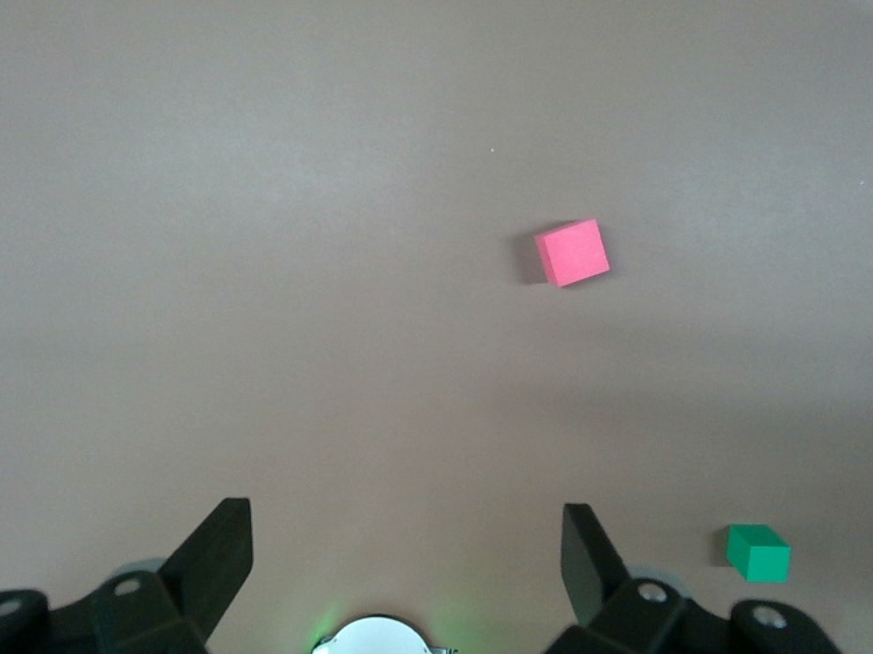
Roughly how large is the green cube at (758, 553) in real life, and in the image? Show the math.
Physical size: about 6.9 cm
Edge pixels: (758, 525), (758, 582)
Apparent size = 582 - 525 = 57 px
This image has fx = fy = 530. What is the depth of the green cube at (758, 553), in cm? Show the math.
Distance from the camera = focal length * physical size / apparent size = 530 * 6.9 / 57 = 64.2 cm
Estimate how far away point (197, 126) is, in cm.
61.8
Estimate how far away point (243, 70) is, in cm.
60.5
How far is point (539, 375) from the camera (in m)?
0.664
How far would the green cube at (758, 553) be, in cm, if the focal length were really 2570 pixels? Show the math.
Distance from the camera = focal length * physical size / apparent size = 2570 * 6.9 / 57 = 311.1 cm
